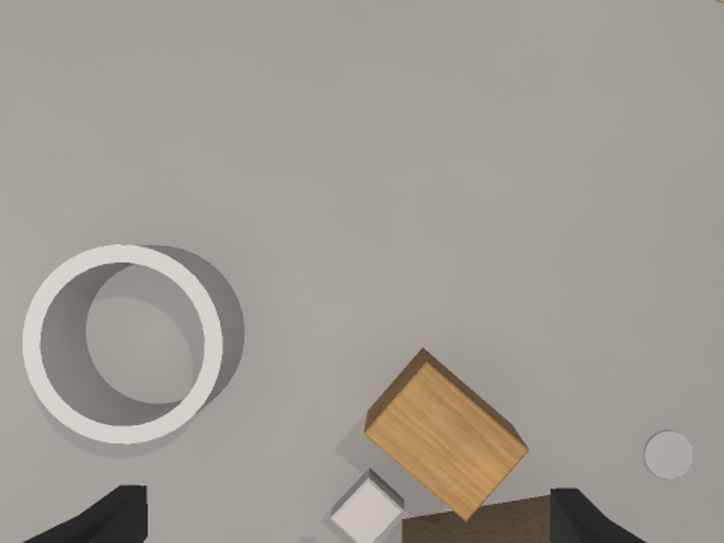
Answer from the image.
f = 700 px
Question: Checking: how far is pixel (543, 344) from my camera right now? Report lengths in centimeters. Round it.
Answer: 37cm

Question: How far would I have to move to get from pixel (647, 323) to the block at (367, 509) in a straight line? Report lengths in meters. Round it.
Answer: 0.18m

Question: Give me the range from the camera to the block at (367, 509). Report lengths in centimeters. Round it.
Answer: 36cm

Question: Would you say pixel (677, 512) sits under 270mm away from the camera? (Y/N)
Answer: N

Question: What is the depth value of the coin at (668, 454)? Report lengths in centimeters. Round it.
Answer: 37cm

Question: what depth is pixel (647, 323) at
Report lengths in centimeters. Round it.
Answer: 37cm

